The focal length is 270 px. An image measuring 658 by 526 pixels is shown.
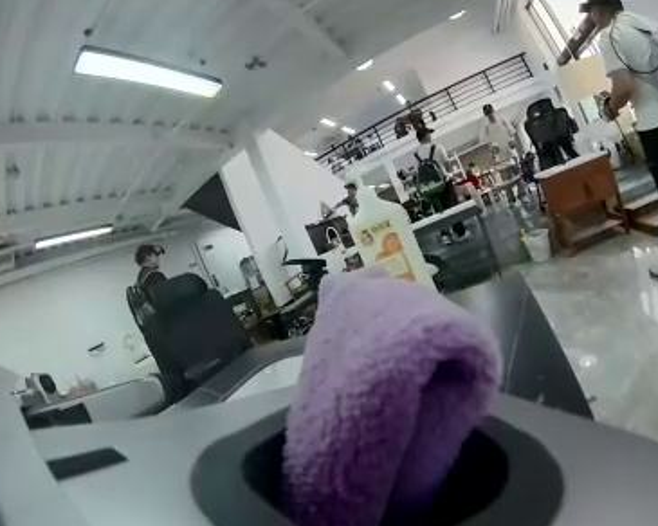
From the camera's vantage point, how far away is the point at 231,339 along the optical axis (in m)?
1.592

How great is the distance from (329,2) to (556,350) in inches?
113.79

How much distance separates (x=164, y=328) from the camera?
1.357m

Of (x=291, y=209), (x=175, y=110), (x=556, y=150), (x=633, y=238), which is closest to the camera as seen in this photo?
(x=633, y=238)

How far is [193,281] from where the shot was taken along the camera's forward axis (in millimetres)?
1611

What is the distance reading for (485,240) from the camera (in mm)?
2292

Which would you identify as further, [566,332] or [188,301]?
[188,301]

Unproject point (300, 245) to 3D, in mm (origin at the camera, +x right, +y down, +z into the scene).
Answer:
(-371, -216, 3505)

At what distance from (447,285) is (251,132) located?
3.067 metres

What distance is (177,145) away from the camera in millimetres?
2985

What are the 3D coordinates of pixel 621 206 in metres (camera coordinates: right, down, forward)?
(2.414, -0.447, 1.456)

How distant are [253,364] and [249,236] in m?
3.627

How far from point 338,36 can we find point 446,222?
2.271m

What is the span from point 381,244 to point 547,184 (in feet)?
7.284

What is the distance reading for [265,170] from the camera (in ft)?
11.120

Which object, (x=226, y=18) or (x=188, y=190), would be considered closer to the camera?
(x=226, y=18)

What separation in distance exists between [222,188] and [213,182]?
0.186 meters

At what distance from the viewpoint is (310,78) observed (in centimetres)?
276.4

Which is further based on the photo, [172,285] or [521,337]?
[172,285]

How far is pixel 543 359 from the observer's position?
23.3cm

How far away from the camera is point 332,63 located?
2.606m

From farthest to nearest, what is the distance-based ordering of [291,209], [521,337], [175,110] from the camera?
[291,209] → [175,110] → [521,337]

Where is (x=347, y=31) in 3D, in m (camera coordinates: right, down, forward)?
(0.094, -2.414, 2.299)
